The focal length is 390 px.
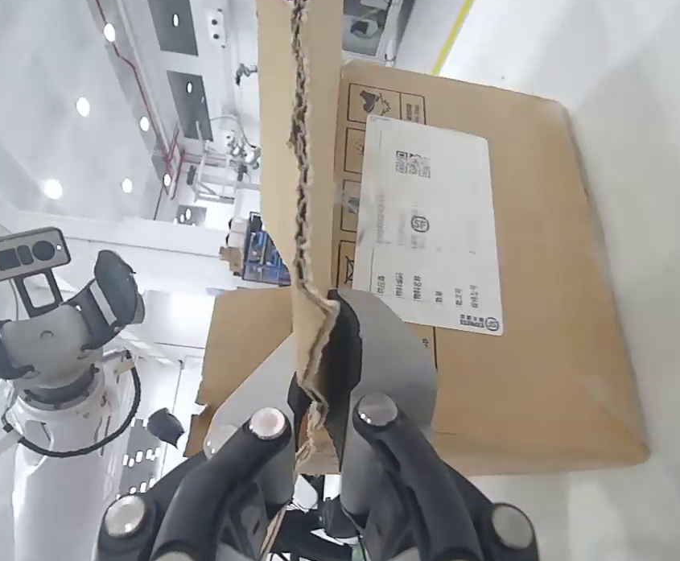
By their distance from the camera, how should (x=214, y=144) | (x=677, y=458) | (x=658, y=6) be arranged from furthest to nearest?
(x=214, y=144), (x=658, y=6), (x=677, y=458)

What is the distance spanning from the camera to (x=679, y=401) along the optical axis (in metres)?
0.157

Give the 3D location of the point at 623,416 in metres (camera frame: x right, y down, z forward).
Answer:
(0.129, 0.061, 0.168)

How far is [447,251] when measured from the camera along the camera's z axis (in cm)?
19.4

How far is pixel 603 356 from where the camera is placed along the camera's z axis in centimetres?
18.1

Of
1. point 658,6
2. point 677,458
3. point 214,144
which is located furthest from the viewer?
point 214,144

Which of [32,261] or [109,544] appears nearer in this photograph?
[109,544]

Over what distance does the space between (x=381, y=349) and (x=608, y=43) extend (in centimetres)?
25.3

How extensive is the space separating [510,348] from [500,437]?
0.041 meters

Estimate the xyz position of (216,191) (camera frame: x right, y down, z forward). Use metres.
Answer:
(-2.068, -1.454, 6.363)

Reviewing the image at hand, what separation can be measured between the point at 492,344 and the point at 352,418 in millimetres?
116

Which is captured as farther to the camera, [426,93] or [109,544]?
[426,93]

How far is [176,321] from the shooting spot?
527.1cm

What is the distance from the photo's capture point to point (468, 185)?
21.3cm

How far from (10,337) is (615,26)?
0.443m

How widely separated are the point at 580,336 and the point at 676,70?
13.6cm

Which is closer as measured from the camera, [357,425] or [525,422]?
[357,425]

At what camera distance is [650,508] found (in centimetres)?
15.8

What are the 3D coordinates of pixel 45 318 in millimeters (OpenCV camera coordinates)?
(-227, 28, 280)

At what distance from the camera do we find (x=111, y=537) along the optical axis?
0.191 ft

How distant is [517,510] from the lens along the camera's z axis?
0.218 ft

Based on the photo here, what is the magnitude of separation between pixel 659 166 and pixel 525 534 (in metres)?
0.201

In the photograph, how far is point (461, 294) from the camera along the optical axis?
0.609 ft
